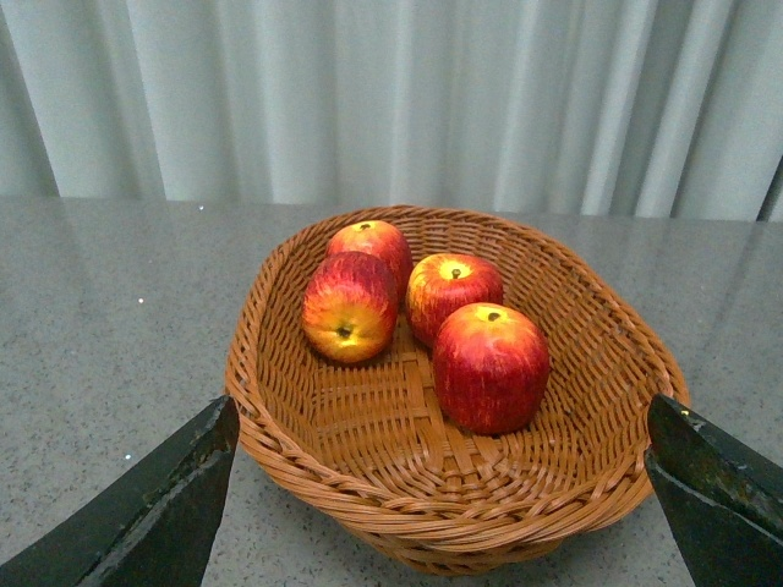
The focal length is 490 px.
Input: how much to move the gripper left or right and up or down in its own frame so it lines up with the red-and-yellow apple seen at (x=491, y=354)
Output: right by 1.8in, then down by 3.3in
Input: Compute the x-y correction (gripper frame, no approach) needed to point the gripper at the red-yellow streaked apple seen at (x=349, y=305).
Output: left by 1.4in, then down by 3.5in
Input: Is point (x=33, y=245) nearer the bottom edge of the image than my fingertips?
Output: no
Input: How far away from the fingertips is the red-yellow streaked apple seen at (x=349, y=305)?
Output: 8.4in
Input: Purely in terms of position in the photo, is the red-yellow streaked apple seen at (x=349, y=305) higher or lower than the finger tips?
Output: higher
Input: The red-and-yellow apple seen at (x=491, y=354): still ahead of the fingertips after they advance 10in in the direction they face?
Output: no
